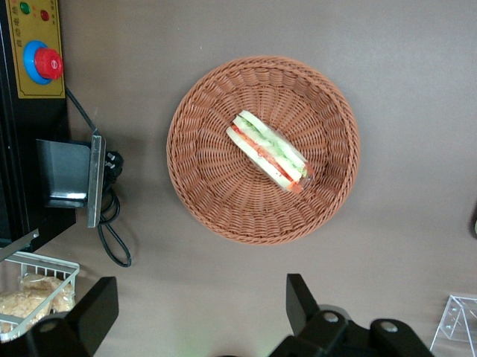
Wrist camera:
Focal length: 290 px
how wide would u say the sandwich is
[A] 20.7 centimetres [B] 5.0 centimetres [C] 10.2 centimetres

B

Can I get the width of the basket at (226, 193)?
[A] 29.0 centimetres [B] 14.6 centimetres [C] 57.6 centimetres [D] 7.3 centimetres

A

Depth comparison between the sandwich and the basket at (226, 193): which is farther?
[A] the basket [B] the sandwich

A

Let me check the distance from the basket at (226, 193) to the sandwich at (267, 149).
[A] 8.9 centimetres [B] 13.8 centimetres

B

